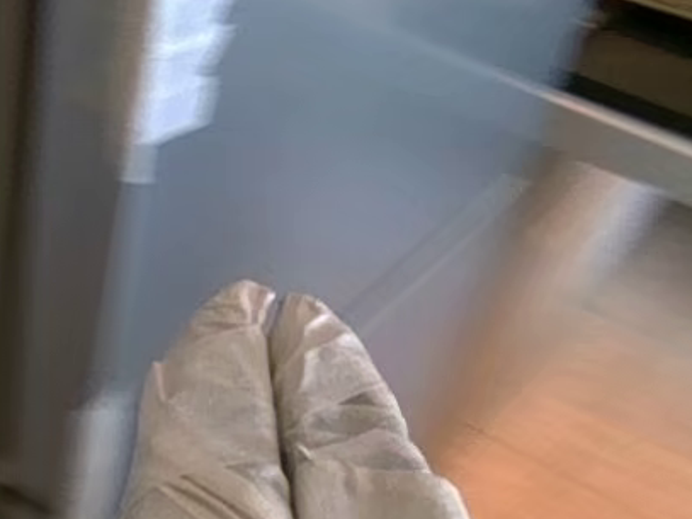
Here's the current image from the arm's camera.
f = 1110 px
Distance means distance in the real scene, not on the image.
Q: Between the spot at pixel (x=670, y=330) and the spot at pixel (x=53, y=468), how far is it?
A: ~208.3 cm
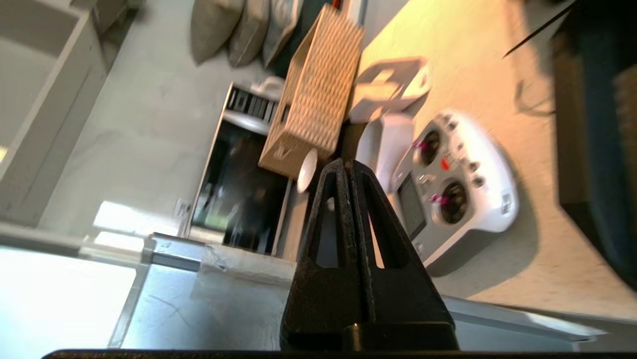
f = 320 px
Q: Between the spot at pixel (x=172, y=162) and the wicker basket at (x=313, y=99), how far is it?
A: ~80.8 cm
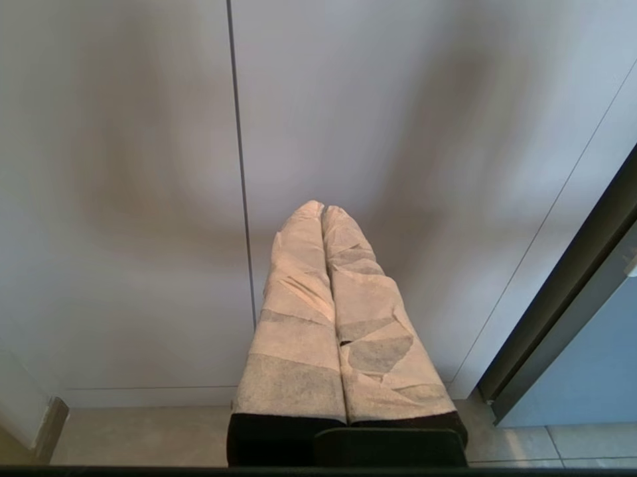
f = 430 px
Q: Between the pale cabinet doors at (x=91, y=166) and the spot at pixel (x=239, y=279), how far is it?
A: ~29.0 cm
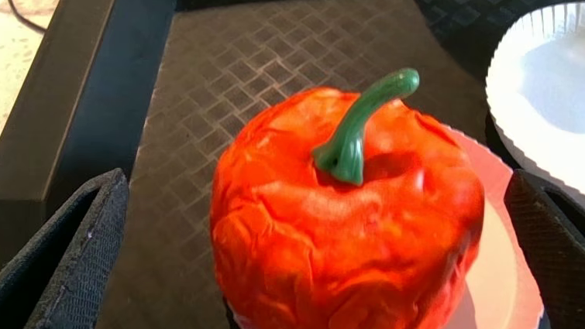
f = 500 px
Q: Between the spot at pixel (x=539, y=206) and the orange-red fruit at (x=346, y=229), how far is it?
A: ~4.1 cm
